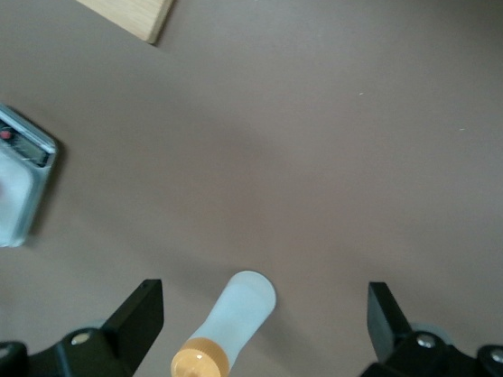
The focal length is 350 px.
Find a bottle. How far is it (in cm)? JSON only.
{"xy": [247, 299], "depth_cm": 41.8}
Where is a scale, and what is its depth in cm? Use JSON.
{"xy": [29, 151], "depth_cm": 53.1}
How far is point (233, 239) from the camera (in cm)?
47.6
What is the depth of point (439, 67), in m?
0.38
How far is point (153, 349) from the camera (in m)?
0.54
